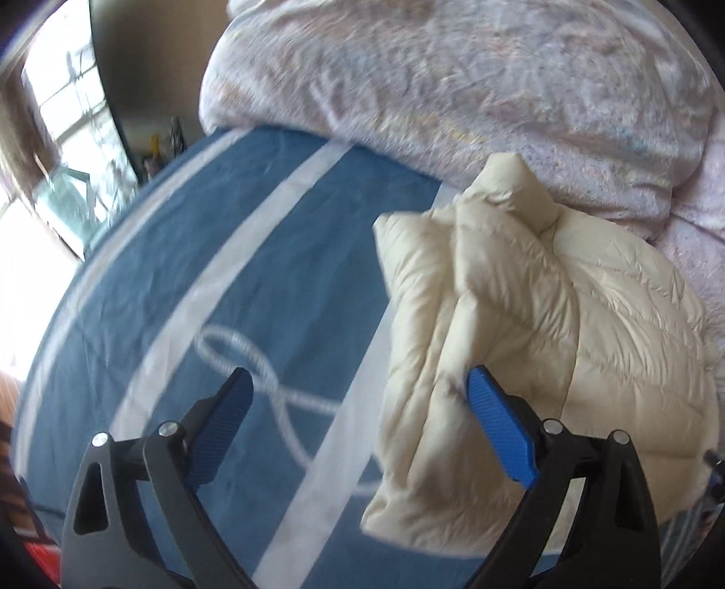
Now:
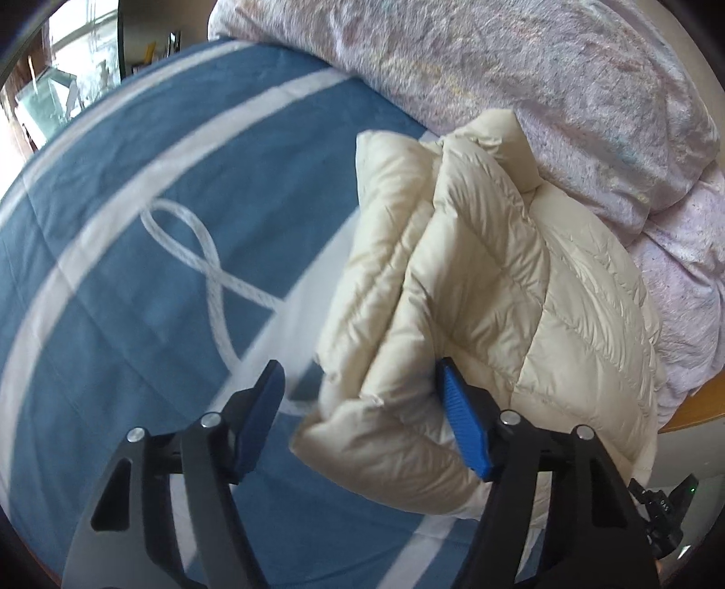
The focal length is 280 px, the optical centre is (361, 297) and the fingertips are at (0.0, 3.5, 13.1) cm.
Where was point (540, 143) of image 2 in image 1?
[552, 165]
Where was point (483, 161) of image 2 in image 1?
[496, 223]
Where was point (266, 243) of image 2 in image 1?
[316, 354]
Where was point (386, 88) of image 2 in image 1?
[389, 152]
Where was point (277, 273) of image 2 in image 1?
[331, 380]
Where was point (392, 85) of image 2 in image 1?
[395, 149]
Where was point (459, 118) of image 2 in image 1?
[467, 164]
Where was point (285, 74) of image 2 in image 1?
[289, 162]
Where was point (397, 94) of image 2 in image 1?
[402, 155]
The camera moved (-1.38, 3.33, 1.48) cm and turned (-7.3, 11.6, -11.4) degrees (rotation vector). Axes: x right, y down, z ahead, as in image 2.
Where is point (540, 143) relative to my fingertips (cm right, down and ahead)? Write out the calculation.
Same point in image 1: (552, 165)
Lens distortion: large, but it mostly cancels out here
With the camera's turn undone = (552, 165) rotated by (7.3, -11.6, 11.4) degrees = (510, 171)
Parallax in x = 510 - 540 = -30 px
Pixels from centre = 510 - 361 = 149 px
Depth = (focal length * move right - pixels from centre * move ahead) / parallax = (280 * (-1.38) - 149 * 1.48) / (-30) = (-386.4 - 220.52) / (-30) = -606.92 / (-30) = 20.2 cm
Right of the camera ~ 17.5 cm
Down from the camera ~ -15.1 cm
Offset = (right, down, depth) - fingertips = (17.5, -15.1, 20.2) - (0.0, 3.5, 13.1) = (17.5, -18.6, 7.1) cm
Is that point where the fingertips would close? no
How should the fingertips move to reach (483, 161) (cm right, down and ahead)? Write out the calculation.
Same point in image 1: (496, 223)
Lens distortion: too large to triangulate
Depth by eye ~ 13.7 cm
Right of the camera ~ 7.0 cm
Down from the camera ~ -7.8 cm
Offset = (right, down, depth) - fingertips = (7.0, -7.8, 13.7) - (0.0, 3.5, 13.1) = (7.0, -11.3, 0.6) cm
Is that point where the fingertips would close? no
